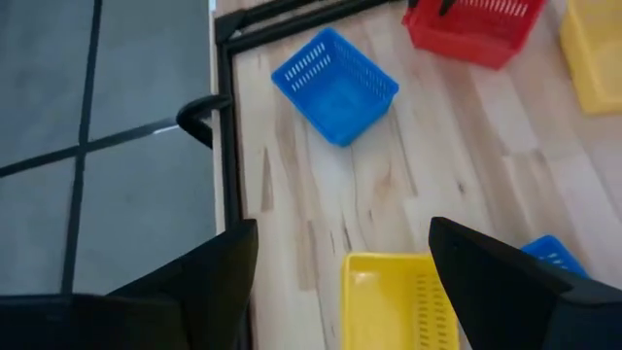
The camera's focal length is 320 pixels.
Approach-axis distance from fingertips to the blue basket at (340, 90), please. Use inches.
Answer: 15.8 inches.
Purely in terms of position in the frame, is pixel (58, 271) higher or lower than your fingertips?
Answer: Lower.
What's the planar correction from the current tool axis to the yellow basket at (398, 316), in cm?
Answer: Right by 8.9 centimeters; down by 22.1 centimeters.
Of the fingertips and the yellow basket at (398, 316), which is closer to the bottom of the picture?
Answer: The yellow basket at (398, 316).
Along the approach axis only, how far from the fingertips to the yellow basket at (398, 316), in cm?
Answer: 19.3 centimeters.
